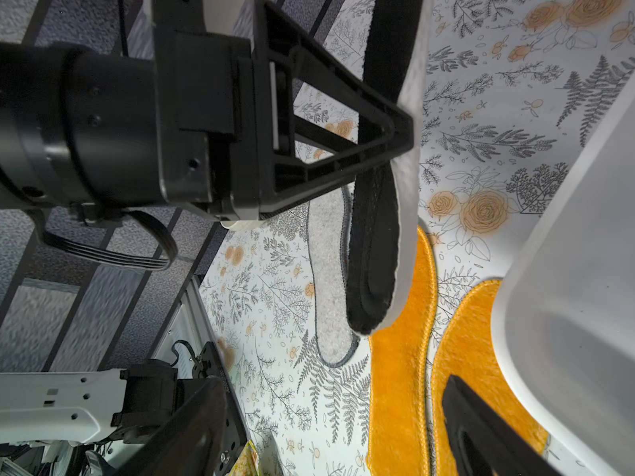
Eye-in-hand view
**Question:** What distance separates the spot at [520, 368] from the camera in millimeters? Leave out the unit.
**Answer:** 140

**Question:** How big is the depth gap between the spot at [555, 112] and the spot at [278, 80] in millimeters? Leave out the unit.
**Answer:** 119

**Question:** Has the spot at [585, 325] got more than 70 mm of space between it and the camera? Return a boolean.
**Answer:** true

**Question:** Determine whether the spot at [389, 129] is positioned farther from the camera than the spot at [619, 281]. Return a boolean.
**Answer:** false

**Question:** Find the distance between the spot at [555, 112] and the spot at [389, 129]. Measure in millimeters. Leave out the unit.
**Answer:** 204

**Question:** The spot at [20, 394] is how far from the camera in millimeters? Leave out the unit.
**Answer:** 279

